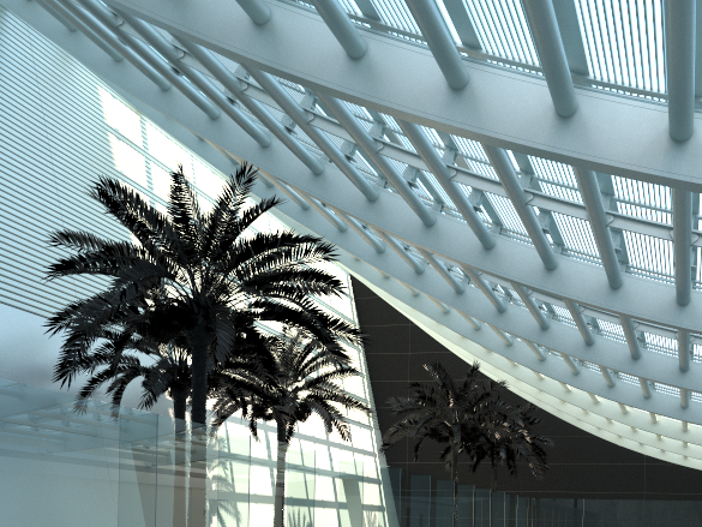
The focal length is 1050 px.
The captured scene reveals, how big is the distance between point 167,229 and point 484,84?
704 cm

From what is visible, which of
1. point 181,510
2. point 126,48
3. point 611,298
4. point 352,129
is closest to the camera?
point 352,129

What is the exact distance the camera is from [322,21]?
9889 millimetres

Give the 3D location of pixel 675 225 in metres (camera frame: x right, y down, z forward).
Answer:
(3.32, -0.41, 10.93)

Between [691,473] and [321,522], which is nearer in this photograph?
[321,522]

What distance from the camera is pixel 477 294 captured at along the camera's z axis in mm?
21577

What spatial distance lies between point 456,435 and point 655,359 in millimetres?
13237

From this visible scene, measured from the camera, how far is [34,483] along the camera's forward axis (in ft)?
35.1

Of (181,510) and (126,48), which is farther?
(126,48)

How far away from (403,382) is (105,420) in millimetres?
35893

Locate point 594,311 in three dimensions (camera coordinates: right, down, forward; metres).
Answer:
(4.11, 0.76, 17.83)

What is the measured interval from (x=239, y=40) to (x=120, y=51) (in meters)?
6.68

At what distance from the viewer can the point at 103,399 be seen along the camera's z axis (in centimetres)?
2502

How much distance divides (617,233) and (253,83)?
478 cm

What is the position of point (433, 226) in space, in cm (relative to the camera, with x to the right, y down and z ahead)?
(120, -52, 1571)

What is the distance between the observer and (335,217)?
22.1 m

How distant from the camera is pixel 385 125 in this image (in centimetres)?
1303

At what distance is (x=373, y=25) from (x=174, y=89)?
8177mm

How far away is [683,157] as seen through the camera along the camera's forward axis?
8.62 metres

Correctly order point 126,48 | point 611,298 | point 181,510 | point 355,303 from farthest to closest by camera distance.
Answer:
point 355,303
point 126,48
point 611,298
point 181,510

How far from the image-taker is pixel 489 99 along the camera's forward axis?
364 inches

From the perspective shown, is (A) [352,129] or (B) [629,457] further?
(B) [629,457]

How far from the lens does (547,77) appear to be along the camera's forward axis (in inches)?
329
